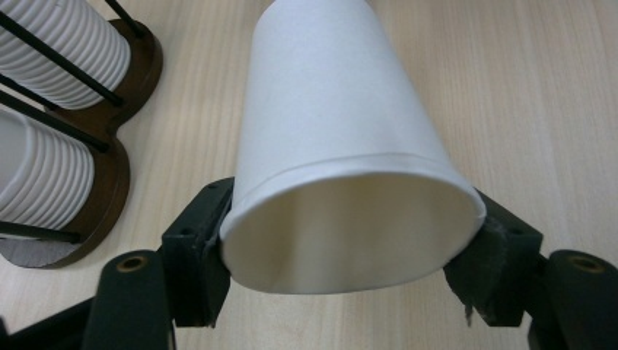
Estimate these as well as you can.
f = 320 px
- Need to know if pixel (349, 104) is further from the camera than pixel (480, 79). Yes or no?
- no
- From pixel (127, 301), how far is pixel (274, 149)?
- 3.8 cm
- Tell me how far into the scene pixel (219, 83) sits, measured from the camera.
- 23.5 cm
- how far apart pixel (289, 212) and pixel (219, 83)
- 19.8 cm
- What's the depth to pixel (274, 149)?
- 6.3 cm
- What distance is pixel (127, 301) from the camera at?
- 5.6 cm
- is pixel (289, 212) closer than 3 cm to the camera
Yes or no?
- no
